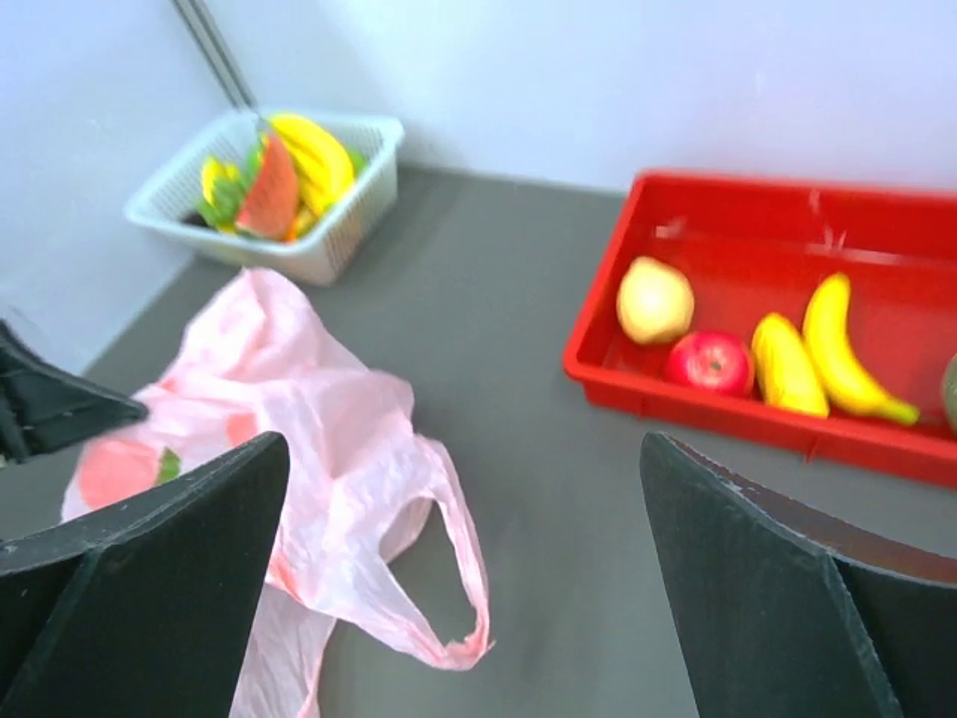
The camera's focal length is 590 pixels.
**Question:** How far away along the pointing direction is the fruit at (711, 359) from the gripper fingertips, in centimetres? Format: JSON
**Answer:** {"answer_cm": 24.5}

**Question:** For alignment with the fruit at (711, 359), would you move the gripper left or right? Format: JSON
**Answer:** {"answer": "right"}

